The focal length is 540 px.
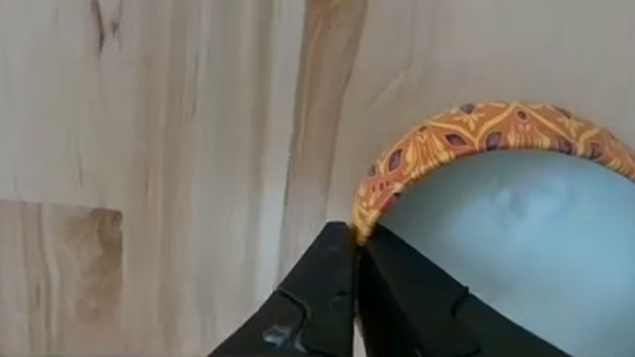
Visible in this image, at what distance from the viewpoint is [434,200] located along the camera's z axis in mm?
107

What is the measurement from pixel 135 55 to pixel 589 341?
122 mm

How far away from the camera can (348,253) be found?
0.293 feet

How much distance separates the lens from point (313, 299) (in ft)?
0.238

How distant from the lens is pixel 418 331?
0.066 m

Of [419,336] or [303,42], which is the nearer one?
[419,336]

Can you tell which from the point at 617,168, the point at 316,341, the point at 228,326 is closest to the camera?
the point at 316,341

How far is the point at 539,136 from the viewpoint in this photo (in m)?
0.097

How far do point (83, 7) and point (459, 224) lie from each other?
0.336 feet

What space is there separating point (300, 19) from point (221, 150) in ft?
0.130

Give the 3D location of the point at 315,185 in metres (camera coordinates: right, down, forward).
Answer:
(-0.001, 0.002, 0.147)

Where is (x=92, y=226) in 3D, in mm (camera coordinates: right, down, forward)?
(-62, 13, 147)

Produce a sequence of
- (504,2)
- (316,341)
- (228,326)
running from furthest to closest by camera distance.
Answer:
(228,326) > (504,2) > (316,341)

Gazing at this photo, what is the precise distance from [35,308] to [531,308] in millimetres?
133

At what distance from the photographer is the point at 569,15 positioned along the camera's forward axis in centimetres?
13.7

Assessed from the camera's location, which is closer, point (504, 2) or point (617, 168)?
point (617, 168)

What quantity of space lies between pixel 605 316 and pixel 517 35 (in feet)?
0.231

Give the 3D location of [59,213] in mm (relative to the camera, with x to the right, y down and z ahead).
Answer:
(-71, 10, 146)

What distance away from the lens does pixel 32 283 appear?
0.498ft

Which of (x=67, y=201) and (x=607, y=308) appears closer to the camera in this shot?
(x=607, y=308)

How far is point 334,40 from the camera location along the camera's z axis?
0.136 m

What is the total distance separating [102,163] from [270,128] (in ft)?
0.151

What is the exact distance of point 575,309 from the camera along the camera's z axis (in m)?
0.110
